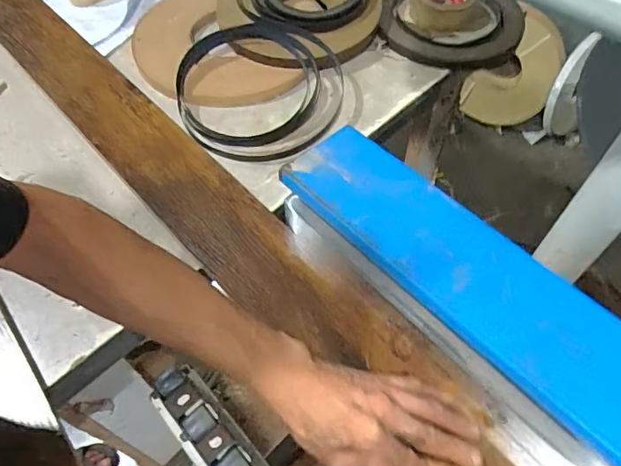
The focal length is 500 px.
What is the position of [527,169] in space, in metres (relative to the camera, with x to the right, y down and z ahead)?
(0.820, -0.240, 1.871)

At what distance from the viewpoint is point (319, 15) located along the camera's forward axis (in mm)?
742

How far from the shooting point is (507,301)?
0.405m

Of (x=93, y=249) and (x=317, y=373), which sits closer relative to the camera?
(x=93, y=249)

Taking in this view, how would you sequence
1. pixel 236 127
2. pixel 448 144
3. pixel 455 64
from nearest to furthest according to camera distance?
pixel 236 127, pixel 455 64, pixel 448 144

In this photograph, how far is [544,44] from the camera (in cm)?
171.7

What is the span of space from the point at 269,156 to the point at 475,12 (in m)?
0.446

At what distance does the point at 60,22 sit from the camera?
0.776 meters

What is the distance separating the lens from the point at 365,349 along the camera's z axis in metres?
0.481

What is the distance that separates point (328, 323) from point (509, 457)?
0.193 meters

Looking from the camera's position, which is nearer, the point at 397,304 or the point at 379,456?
the point at 379,456

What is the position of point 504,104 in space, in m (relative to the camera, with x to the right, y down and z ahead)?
(0.720, -0.477, 1.836)

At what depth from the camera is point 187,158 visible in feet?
2.017

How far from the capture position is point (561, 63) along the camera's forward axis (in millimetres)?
1716

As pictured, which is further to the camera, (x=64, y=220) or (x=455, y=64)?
(x=455, y=64)

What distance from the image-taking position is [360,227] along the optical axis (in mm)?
450

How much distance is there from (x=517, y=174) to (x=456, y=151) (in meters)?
0.242

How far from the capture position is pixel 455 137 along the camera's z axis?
193.7cm

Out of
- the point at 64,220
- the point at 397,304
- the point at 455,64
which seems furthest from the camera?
the point at 455,64

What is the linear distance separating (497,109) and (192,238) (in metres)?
1.613

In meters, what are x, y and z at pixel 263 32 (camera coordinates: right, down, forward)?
(-0.070, -0.296, 0.728)

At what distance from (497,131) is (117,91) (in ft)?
5.138

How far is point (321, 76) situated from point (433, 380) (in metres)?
0.475
